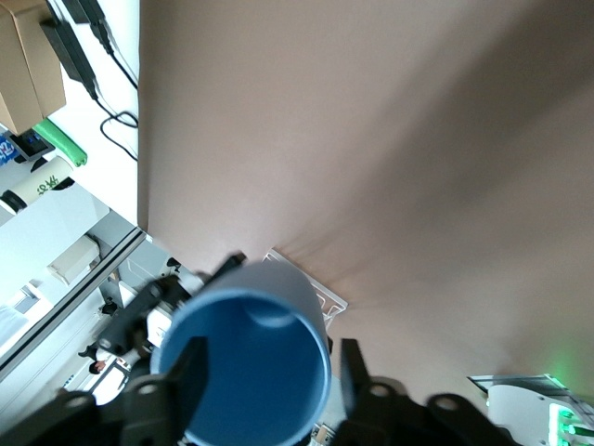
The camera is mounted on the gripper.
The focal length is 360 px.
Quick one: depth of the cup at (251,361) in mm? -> 209
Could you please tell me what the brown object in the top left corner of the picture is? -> It is a cardboard box.
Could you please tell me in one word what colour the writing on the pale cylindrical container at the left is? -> Green
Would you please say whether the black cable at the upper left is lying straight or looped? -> The black cable is looped.
